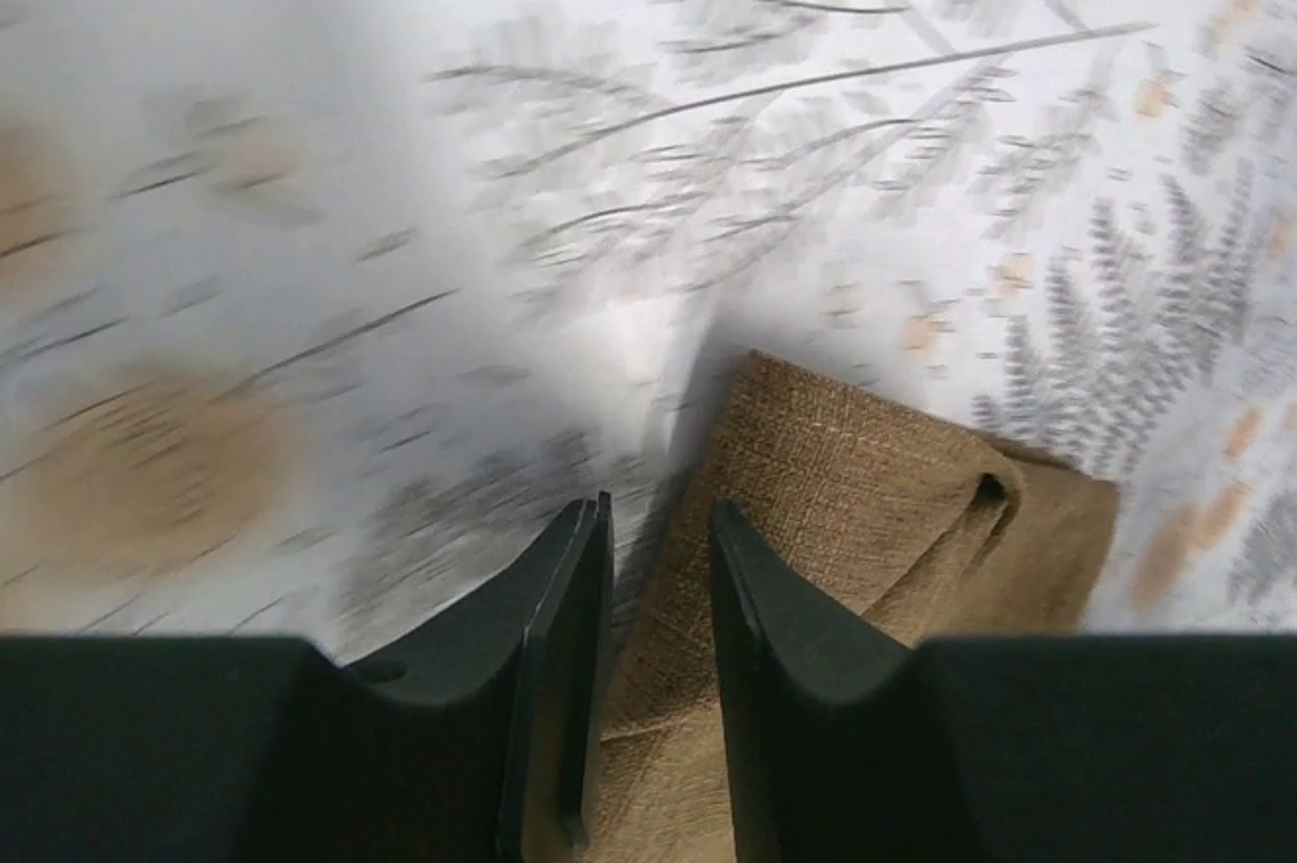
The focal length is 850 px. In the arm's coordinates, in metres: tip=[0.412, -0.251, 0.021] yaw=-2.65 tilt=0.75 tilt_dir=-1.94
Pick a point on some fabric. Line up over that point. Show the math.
Fabric: at (934, 524)
Spot straight below the gripper: (630, 490)
Error right in the image ≈ 0.062 m
Error up in the image ≈ -0.018 m
Image right, in the arm's axes = (cos(yaw), sin(yaw)) = (cos(-2.65), sin(-2.65)) = (-0.882, -0.472)
Image up, in the arm's axes = (-sin(yaw), cos(yaw)) = (0.472, -0.882)
Move = error right × image right + error up × image up = 0.062 × (-0.882, -0.472) + (-0.018) × (0.472, -0.882) = (-0.063, -0.013) m
Target = tip + move = (0.412, -0.251) + (-0.063, -0.013) = (0.349, -0.264) m
Length of the move = √((-0.063)² + (-0.013)²) = 0.064 m
Lined up before the move (within 0.02 m)? 0.064 ≥ 0.02, so no
